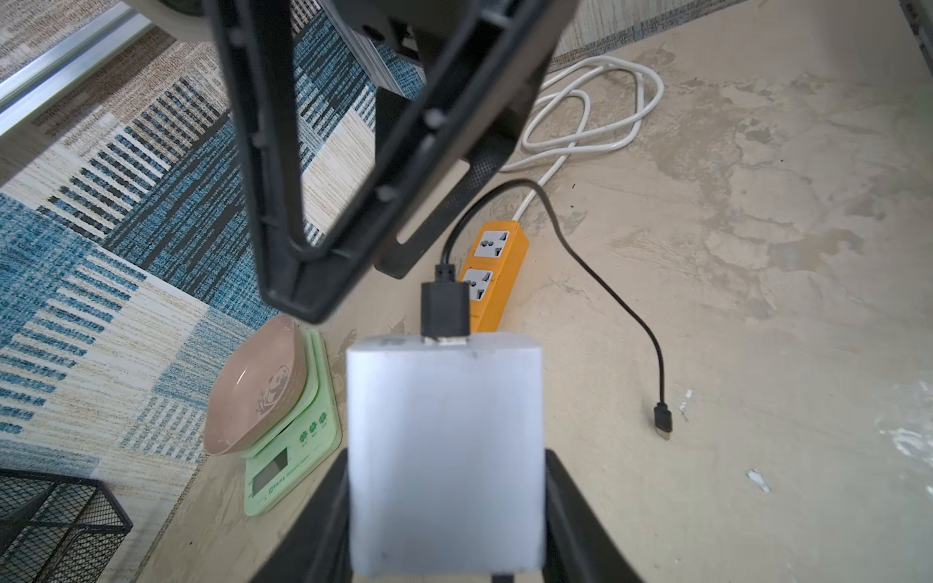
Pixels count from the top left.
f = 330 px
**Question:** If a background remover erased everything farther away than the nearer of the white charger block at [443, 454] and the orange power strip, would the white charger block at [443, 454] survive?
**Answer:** yes

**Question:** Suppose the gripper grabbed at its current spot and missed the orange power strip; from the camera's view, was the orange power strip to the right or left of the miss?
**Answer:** right

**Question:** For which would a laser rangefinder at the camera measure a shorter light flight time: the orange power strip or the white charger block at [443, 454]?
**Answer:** the white charger block

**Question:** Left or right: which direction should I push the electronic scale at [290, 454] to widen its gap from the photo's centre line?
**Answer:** left

